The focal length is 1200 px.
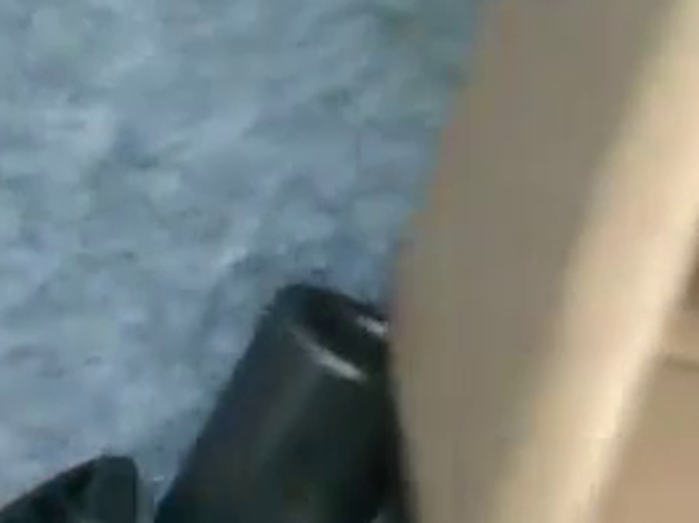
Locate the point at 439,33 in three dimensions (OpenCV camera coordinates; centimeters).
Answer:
(0.8, -2.0, 10.5)

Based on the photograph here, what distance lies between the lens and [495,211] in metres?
0.078

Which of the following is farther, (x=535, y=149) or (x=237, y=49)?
(x=237, y=49)

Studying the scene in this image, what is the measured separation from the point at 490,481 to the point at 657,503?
2.6cm

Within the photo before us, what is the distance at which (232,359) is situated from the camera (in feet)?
0.375

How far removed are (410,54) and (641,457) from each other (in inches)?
1.54

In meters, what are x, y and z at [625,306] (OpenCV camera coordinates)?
(0.013, 0.002, 0.057)

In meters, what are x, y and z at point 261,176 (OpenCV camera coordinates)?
(-0.008, -0.008, 0.108)

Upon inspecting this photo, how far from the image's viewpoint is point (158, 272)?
0.111m

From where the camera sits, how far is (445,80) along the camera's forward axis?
0.349 ft

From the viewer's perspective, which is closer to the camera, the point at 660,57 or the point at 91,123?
the point at 660,57

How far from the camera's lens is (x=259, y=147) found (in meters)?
0.107

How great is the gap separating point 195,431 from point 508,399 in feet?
0.192

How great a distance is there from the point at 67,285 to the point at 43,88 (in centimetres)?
1.9

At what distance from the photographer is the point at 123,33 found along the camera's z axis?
10.3 cm

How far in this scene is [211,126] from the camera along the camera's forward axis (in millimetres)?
107

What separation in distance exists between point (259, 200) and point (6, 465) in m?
0.037

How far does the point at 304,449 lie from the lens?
4.03 inches

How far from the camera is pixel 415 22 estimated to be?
0.343 ft

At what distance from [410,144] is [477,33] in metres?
0.012

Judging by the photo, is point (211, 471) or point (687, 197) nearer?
point (687, 197)
